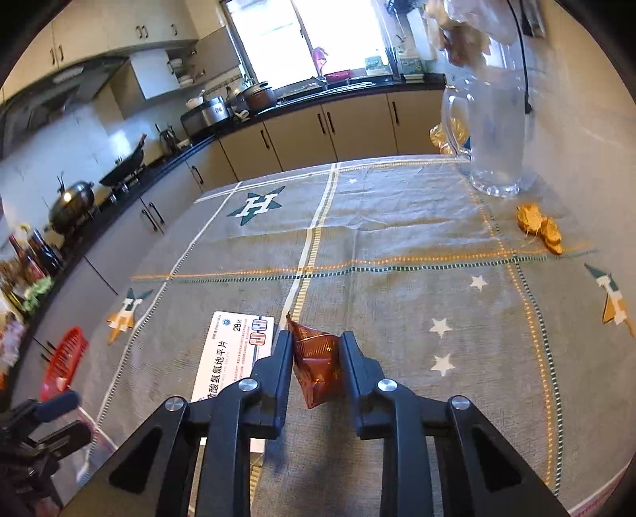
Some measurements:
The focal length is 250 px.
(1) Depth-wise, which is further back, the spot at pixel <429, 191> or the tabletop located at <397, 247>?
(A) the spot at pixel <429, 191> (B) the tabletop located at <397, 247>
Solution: A
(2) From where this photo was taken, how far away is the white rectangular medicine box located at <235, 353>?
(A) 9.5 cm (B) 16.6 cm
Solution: B
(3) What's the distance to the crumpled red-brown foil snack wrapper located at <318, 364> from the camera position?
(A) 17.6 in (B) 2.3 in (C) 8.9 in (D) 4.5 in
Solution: D
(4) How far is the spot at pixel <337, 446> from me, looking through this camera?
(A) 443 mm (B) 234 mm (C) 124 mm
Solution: C
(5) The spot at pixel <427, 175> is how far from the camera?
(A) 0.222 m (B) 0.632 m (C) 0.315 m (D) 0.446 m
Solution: C
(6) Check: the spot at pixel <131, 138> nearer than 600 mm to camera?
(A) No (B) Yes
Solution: A
